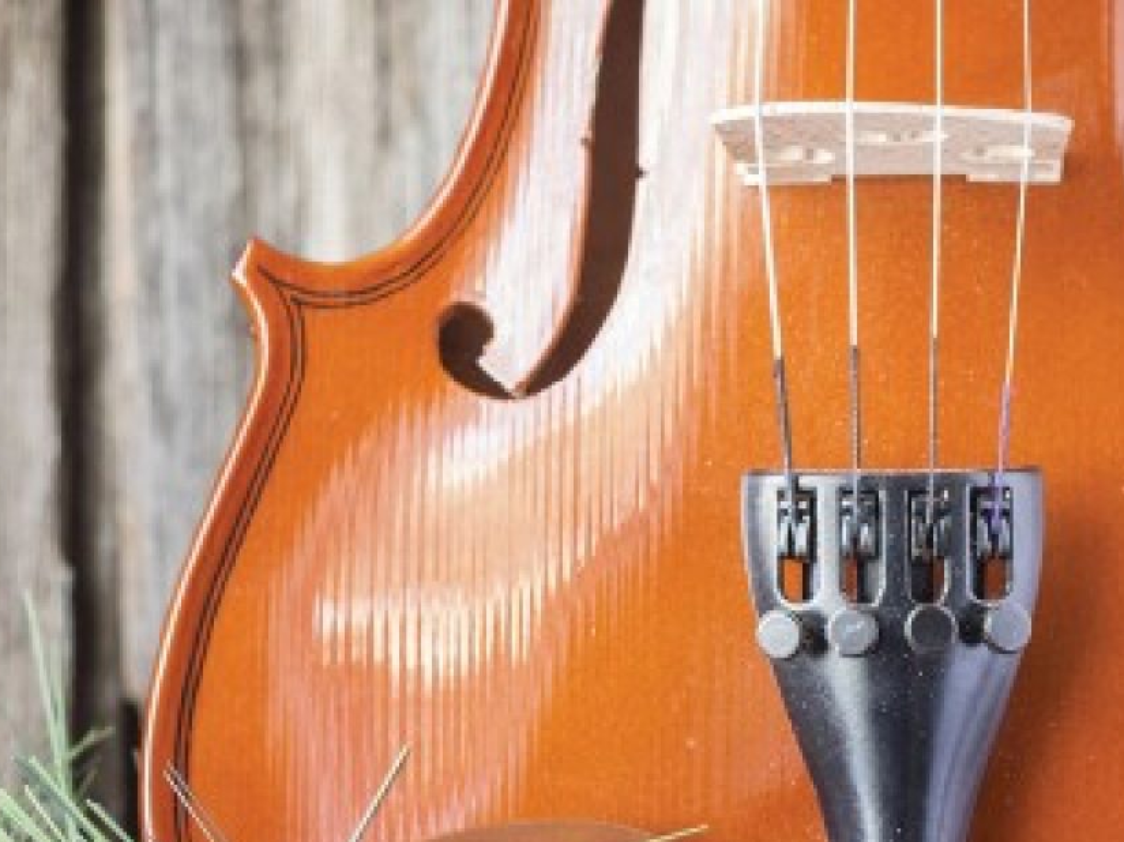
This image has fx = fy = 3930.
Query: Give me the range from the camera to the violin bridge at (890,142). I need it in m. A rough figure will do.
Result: Maybe 0.51 metres.
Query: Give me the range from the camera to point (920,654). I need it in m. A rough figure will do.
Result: Maybe 0.49 metres.
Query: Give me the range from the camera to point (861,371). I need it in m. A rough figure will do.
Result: Maybe 0.52 metres.
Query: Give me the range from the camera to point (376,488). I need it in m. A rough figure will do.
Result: Maybe 0.52 metres.
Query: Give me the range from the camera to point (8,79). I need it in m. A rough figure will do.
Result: Maybe 0.67 metres.
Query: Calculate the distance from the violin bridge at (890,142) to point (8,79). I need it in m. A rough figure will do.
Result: Best guess: 0.22 metres.
